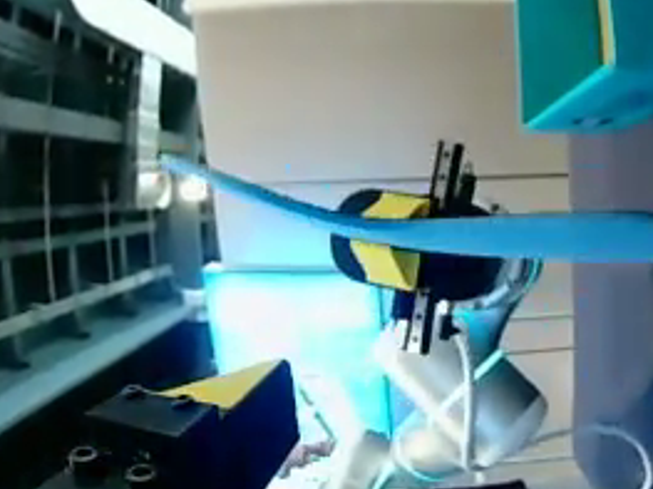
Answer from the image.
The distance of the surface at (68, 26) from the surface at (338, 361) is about 17 ft.
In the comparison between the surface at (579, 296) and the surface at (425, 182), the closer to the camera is the surface at (579, 296).
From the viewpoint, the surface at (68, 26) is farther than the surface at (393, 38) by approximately 11 ft.
